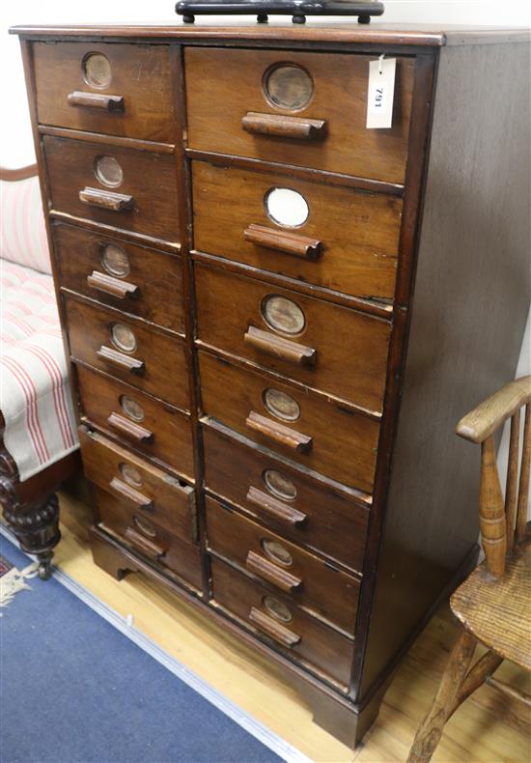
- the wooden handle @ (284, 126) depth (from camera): 1.4 meters
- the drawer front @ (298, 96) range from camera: 1.4 meters
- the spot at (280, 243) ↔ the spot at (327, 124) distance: 0.2 meters
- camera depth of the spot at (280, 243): 1.5 meters
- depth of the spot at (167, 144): 1.6 meters
